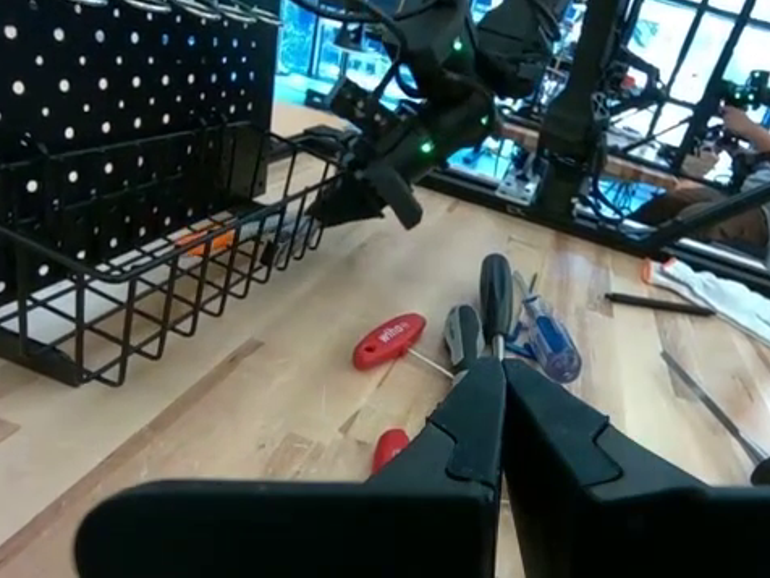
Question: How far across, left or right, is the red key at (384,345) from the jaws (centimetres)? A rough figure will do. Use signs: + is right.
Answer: -6

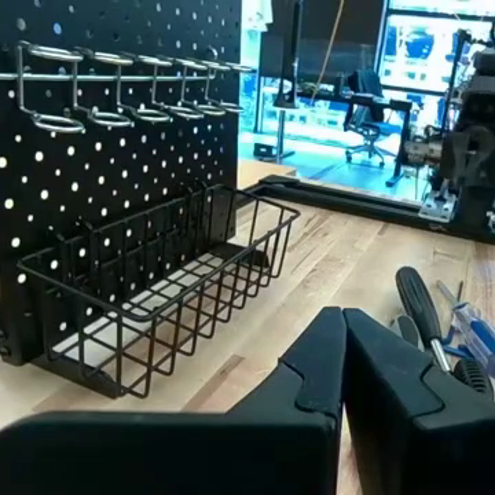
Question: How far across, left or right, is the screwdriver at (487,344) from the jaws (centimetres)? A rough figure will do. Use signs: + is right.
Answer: 14

